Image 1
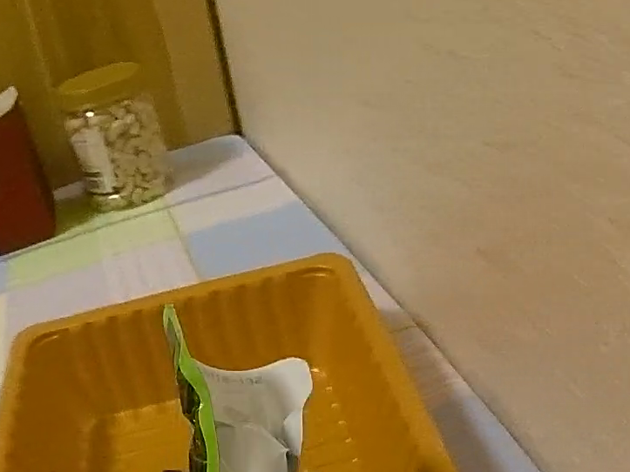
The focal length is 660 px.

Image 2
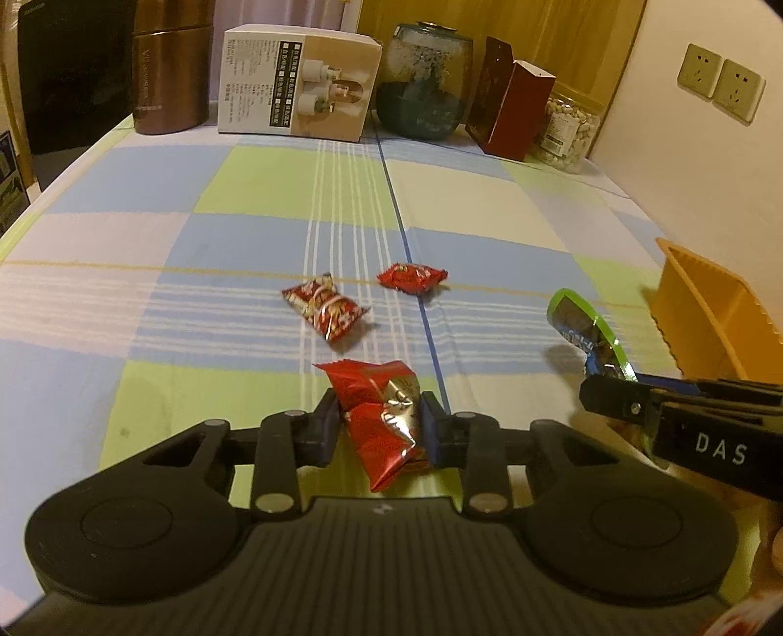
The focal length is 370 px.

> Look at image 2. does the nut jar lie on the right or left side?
Right.
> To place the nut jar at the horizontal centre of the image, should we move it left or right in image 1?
Right.
